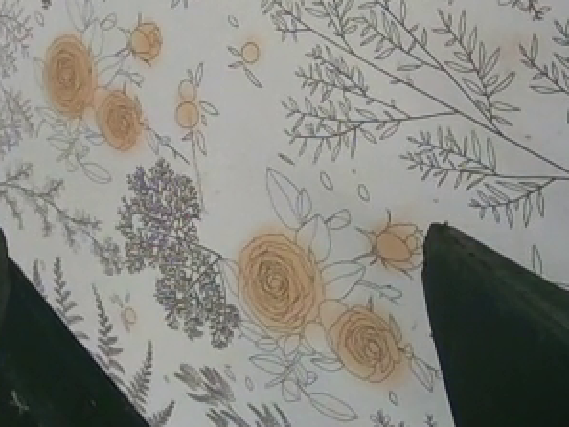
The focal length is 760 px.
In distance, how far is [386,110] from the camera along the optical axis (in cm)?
25.3

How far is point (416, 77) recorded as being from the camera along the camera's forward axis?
0.801 feet

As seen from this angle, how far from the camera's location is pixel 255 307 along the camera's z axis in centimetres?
30.2

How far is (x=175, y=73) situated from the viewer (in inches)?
12.11

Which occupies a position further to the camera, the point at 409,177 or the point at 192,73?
the point at 192,73

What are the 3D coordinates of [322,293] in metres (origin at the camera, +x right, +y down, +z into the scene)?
(0.013, 0.029, 0.281)

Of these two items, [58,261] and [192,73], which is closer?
[192,73]

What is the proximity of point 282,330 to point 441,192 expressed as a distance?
0.09 metres

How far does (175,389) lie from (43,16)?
0.618 ft

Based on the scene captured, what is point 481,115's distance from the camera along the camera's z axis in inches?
9.21

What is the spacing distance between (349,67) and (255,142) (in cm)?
5.0

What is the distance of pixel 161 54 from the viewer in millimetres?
310

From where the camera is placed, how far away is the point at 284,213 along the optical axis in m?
0.29

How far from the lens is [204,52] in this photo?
29.6 centimetres

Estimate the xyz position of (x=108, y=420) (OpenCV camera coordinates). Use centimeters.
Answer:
(-8.7, 10.1, 37.2)

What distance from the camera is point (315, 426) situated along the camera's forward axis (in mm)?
294

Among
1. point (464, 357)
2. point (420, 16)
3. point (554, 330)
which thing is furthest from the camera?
point (420, 16)

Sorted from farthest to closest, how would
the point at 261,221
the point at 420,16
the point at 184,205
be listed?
the point at 184,205
the point at 261,221
the point at 420,16

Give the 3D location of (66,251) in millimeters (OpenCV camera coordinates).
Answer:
(-109, 19, 371)

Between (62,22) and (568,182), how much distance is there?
23.9 cm

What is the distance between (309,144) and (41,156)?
165 mm

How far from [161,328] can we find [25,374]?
120 millimetres

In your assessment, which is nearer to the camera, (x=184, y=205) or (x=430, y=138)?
(x=430, y=138)
